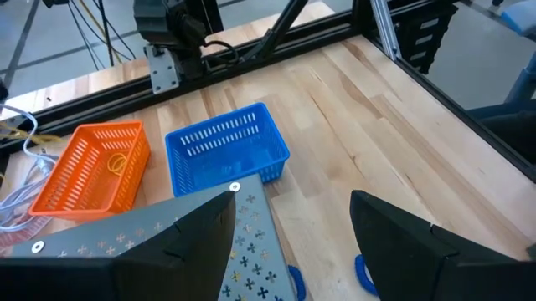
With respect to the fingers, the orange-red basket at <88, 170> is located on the left.
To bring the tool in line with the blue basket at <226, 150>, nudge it left.
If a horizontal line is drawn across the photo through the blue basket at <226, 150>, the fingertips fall below it.
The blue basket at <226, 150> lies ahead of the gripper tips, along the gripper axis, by 307 millimetres.
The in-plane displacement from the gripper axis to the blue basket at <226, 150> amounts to 80 millimetres to the left and 87 millimetres down.
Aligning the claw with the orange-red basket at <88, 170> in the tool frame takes 302 millimetres to the left and 118 millimetres down.
